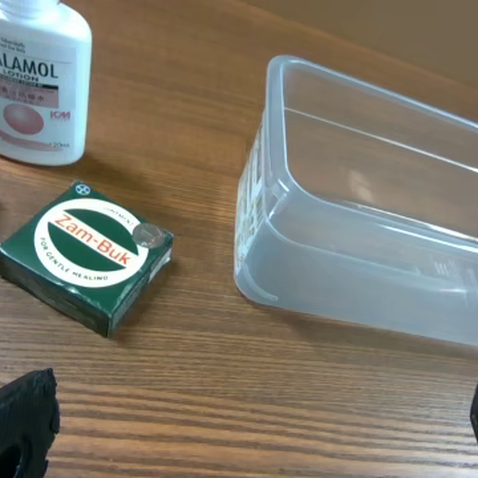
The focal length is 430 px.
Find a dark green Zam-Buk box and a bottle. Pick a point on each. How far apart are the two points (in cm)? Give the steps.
Dark green Zam-Buk box: pixel (85, 256), depth ≈ 21.6 cm
Bottle: pixel (25, 37), depth ≈ 20.7 cm
Offset across the image ≈ 11.0 cm
Depth offset = 21.6 - 20.7 = 0.9 cm
Distance = sqrt(offset across the image^2 + depth offset^2) = sqrt(11.0^2 + 0.9^2) = 11.0 cm
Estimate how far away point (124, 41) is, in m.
0.40
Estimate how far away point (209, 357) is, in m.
0.23
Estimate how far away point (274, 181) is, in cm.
19.1
